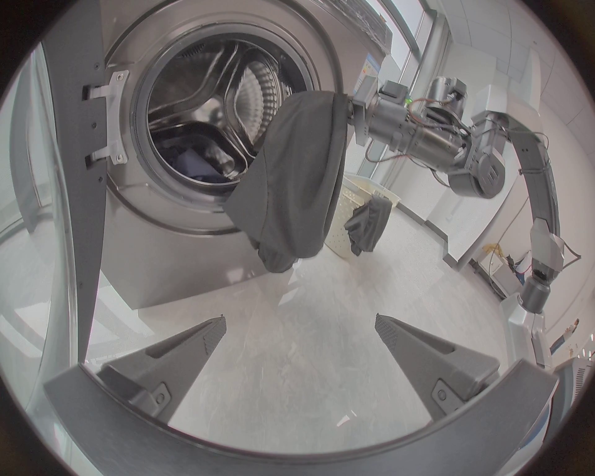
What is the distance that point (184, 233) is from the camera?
280 millimetres

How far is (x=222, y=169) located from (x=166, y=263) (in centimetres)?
38.8

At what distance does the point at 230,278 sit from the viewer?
0.450 metres

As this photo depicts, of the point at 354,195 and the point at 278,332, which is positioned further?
the point at 354,195

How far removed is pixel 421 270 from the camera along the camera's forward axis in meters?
0.957

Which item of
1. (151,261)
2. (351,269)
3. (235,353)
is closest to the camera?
(151,261)

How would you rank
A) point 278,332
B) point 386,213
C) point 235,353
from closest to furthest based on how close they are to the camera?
1. point 235,353
2. point 278,332
3. point 386,213

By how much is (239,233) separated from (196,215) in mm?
108

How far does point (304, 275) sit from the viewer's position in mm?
604

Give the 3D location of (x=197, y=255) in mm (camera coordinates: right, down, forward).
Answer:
(-226, 41, 330)

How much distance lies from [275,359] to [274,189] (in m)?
0.389

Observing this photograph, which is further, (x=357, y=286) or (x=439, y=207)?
(x=439, y=207)

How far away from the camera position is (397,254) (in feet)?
3.337

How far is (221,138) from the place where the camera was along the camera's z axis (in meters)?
0.436

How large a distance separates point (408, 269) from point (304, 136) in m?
1.064

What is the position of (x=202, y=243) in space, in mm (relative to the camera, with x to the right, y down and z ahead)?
(-205, 12, 318)

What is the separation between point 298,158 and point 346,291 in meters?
0.544

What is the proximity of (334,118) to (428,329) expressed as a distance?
85.7cm

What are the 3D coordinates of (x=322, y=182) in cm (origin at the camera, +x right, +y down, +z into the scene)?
(3.4, -7.5, 21.4)

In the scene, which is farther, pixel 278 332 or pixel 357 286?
pixel 357 286

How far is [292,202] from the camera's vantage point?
0.233 meters

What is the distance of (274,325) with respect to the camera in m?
0.413

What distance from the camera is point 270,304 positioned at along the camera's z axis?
46.1 centimetres
